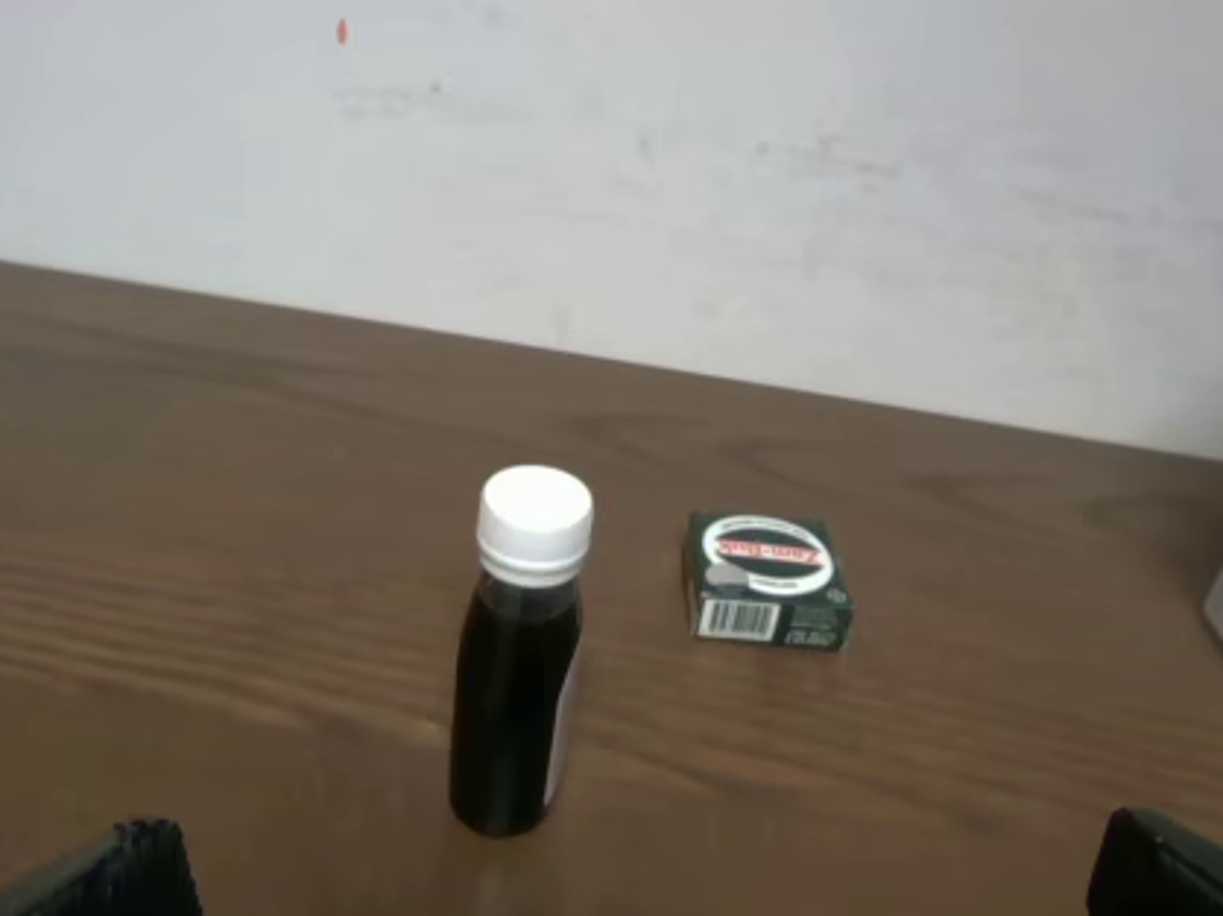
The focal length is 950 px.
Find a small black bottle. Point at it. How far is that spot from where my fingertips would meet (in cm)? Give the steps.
Where the fingertips would meet: pixel (610, 865), depth ≈ 9.5 cm
Small black bottle: pixel (519, 645), depth ≈ 25.8 cm
Ahead = object depth - fingertip depth = 25.8 - 9.5 = 16.3 cm
Right of the fingertips ≈ -2.6 cm
Down from the fingertips ≈ -0.2 cm
Straight-line distance = sqrt(ahead^2 + right^2 + down^2) = sqrt(16.3^2 + (-2.6)^2 + (-0.2)^2) = 16.5 cm
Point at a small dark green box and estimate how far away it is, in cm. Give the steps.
Location: (768, 589)
Edge pixels: (686, 574), (843, 587)
Span in the image = sqrt((843 - 686)^2 + (587 - 574)^2) = 158 px
Real span ≈ 6.4 cm
Distance from the camera = focal length * real span / span in the image = 950 * 6.4 / 158 = 38.5 cm
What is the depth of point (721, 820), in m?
0.31
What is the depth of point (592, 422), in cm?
53.5
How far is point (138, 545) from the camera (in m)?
0.39
